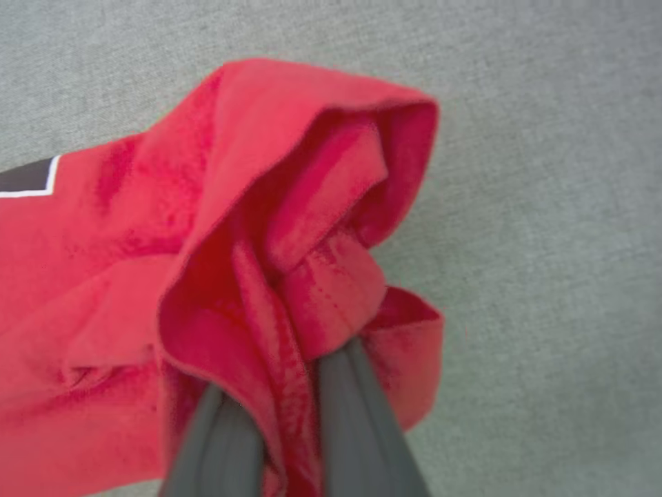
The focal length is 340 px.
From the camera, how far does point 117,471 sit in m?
0.118

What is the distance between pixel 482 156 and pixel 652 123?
0.061 m

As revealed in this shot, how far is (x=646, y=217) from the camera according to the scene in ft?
0.414

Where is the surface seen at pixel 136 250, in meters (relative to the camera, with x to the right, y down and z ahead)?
(-0.074, 0.001, 0.121)

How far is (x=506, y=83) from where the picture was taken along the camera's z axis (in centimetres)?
13.1

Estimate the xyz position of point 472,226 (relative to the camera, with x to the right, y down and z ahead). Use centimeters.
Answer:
(5.0, -0.8, 12.7)

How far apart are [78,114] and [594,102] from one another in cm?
20.4

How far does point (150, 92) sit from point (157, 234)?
63 millimetres

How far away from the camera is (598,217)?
0.417 ft

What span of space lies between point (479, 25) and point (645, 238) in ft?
0.316

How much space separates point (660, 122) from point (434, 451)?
0.143 meters

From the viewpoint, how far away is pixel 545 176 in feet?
0.421

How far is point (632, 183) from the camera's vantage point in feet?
0.417

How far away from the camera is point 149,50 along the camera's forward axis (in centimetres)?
13.5

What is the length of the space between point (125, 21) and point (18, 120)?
67mm

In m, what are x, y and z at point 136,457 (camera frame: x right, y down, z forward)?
(-0.072, 0.079, 0.117)

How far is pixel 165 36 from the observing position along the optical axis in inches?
5.34

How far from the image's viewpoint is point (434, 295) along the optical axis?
0.414 feet
